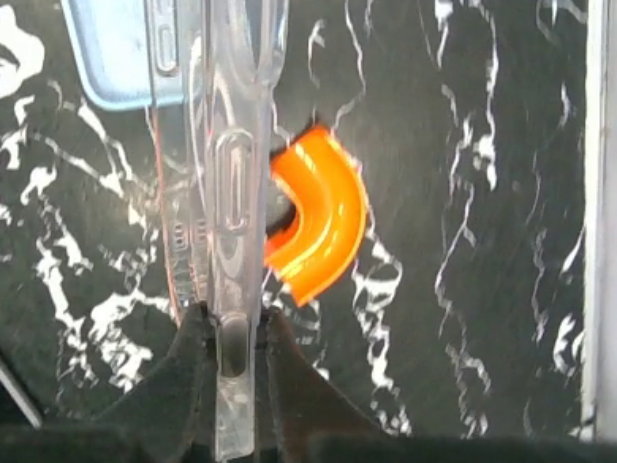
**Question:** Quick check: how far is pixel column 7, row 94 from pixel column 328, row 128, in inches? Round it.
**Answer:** Approx. 6 in.

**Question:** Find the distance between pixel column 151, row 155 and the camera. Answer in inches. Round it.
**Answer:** Approx. 11 in.

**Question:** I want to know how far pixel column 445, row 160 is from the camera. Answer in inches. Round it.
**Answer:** Approx. 12 in.

